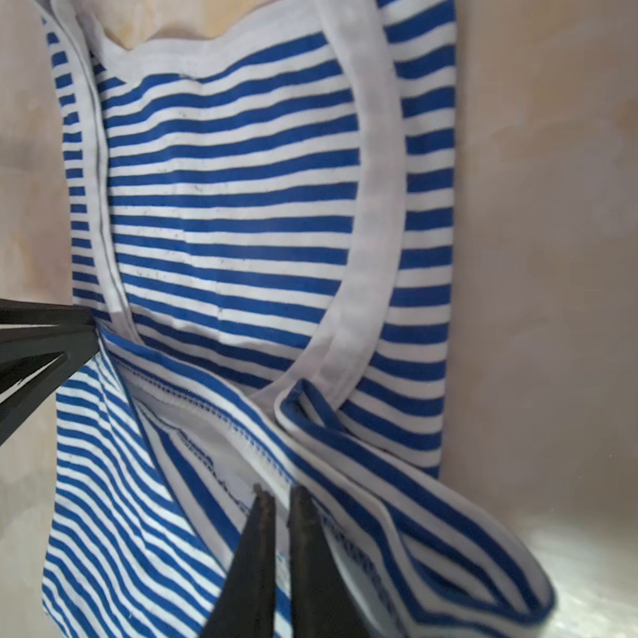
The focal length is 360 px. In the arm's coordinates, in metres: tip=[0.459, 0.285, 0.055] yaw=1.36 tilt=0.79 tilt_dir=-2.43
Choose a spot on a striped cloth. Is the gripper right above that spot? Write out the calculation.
Striped cloth: pixel (260, 149)
Going straight down, the gripper lands at: (308, 486)
Offset right in the picture ≈ -0.027 m
Offset up in the picture ≈ 0.102 m
Picture right, in the arm's axes = (cos(yaw), sin(yaw)) = (cos(1.36), sin(1.36)) = (0.209, 0.978)
Picture up, in the arm's axes = (-sin(yaw), cos(yaw)) = (-0.978, 0.209)
Move = offset right × picture right + offset up × picture up = -0.027 × (0.209, 0.978) + 0.102 × (-0.978, 0.209) = (-0.105, -0.005) m
Target = tip + move = (0.459, 0.285) + (-0.105, -0.005) = (0.354, 0.280) m
Distance to move = √((-0.105)² + (-0.005)²) = 0.105 m
Lined up (within 0.02 m)? 0.105 ≥ 0.02, so no
